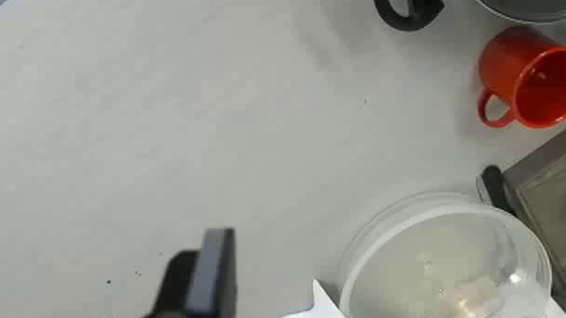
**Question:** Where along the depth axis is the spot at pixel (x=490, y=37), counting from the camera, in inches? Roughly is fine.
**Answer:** Roughly 29 in

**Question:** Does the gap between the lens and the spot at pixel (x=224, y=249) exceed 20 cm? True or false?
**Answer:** False

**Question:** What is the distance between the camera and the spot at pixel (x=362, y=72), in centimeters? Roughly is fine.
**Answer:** Roughly 72 cm

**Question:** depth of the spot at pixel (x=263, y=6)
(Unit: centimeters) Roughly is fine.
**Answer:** Roughly 66 cm

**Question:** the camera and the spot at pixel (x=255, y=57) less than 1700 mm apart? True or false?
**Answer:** True

